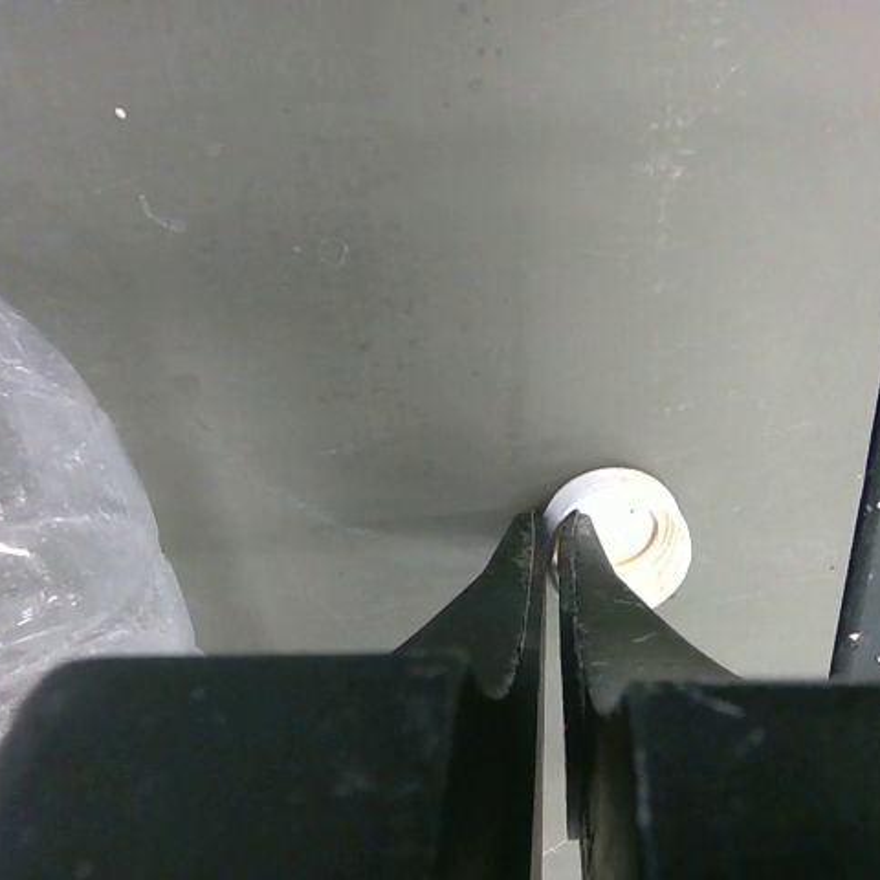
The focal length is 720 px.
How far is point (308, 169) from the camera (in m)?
0.116
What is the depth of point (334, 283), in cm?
12.5
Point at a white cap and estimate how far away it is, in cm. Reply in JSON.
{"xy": [640, 523], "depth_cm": 14.7}
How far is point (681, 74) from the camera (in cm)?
11.3
